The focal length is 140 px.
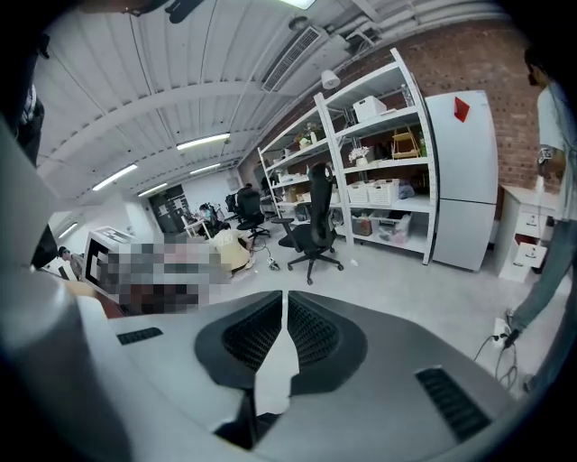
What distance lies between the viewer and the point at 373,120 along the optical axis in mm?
946

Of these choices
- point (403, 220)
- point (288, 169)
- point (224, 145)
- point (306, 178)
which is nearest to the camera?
point (403, 220)

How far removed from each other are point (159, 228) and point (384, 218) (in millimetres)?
7623

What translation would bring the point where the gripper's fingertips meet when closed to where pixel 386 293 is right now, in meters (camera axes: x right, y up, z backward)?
(0.886, -0.555, -0.848)

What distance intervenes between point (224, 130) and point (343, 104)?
10.368 feet

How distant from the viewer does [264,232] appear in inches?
124.52

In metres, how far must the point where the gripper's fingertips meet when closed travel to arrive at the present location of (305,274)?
1.572

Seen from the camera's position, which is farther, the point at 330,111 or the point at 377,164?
the point at 330,111

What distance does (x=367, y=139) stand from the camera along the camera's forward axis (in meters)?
1.545

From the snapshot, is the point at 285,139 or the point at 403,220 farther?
the point at 285,139

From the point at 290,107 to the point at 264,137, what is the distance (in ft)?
5.242

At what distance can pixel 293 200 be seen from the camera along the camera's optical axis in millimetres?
2695

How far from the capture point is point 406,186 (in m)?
1.167

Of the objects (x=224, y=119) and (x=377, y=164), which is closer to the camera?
(x=377, y=164)

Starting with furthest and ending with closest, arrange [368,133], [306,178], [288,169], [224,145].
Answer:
[224,145]
[288,169]
[306,178]
[368,133]

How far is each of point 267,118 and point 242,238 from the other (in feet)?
11.250

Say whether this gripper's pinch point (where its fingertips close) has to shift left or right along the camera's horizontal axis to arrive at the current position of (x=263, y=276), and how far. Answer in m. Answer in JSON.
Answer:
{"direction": "left", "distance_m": 0.287}

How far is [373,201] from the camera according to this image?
1279 millimetres

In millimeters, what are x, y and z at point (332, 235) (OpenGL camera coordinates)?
(470, -119, -1332)

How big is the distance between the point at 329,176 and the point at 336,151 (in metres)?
0.572

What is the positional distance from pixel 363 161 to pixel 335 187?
0.797m

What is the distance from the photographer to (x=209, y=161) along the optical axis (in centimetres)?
496.1

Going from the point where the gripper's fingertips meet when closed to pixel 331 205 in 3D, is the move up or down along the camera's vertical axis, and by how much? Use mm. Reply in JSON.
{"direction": "up", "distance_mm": 319}

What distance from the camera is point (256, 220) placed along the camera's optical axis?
2.809m

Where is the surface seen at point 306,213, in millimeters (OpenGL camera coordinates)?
(425, 228, -2821)

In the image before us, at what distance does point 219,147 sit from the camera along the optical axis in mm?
4189

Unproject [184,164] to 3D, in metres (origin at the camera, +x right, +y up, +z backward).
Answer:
(-3.871, 2.275, -4.252)
